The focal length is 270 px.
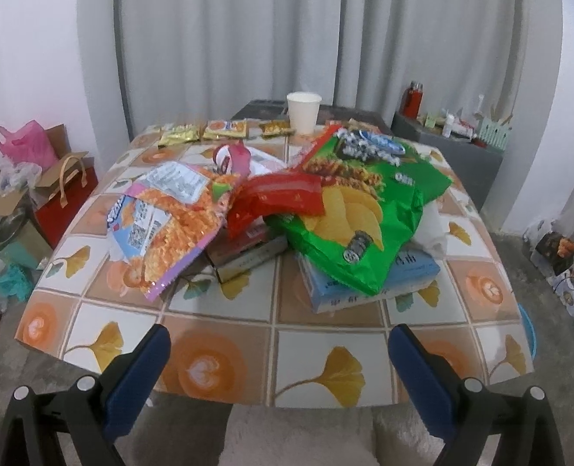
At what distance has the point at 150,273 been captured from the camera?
19.0 centimetres

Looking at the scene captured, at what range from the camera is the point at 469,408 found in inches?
1.95

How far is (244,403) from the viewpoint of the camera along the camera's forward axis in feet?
0.512

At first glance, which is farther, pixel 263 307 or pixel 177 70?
pixel 177 70

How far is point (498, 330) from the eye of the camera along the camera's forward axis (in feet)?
0.666

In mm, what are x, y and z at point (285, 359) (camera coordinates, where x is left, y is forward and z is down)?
(1, 185, 94)

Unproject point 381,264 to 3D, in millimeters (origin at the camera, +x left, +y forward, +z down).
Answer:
(-72, 195, 23)

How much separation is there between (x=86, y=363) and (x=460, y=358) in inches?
12.84

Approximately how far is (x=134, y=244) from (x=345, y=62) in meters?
1.099

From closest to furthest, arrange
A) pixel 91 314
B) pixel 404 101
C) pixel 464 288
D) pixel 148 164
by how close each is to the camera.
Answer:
pixel 91 314 < pixel 464 288 < pixel 148 164 < pixel 404 101

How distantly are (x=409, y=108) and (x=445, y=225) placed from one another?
3.442 feet

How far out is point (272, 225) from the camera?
252mm

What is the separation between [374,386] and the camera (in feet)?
0.555

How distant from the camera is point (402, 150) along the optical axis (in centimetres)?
27.9

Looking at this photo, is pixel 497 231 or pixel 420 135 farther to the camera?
pixel 497 231

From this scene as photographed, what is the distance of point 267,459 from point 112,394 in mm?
189

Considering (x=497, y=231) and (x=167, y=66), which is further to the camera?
(x=497, y=231)

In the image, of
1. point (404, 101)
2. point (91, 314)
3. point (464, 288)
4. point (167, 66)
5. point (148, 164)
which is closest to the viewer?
point (91, 314)

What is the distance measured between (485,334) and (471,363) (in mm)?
43

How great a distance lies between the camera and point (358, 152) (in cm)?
25.1

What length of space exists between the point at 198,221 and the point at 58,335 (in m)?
0.180

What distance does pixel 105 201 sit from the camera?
13.20 inches

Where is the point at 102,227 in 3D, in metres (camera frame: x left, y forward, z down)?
(0.240, 0.290, -0.013)
